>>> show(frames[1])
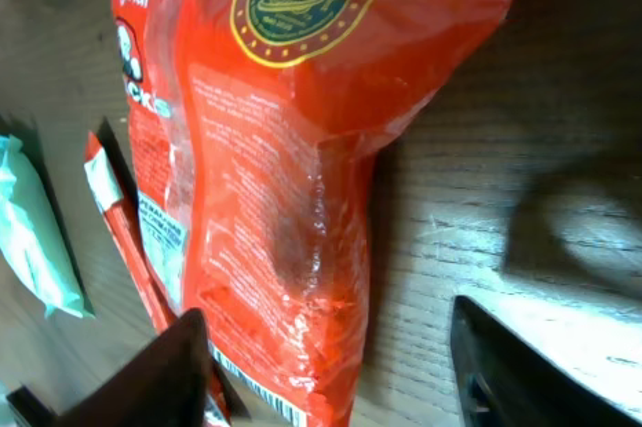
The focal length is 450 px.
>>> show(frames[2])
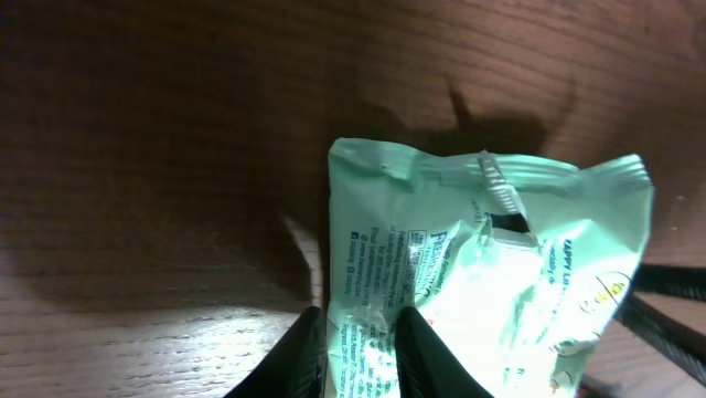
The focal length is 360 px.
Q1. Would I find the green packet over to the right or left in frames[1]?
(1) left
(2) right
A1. (1)

